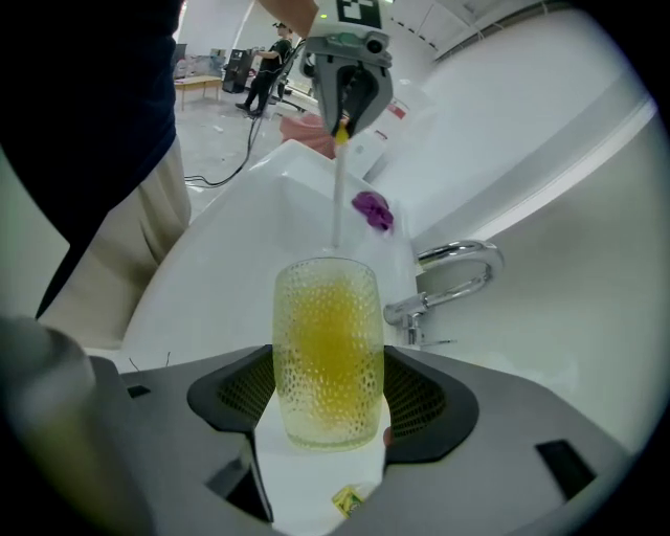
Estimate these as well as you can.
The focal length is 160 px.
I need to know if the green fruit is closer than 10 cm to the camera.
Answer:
There isn't a green fruit in this view.
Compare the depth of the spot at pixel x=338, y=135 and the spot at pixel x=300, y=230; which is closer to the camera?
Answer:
That would be the spot at pixel x=338, y=135.
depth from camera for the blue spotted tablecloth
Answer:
There isn't a blue spotted tablecloth in this view.
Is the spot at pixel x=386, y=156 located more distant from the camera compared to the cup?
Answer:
Yep
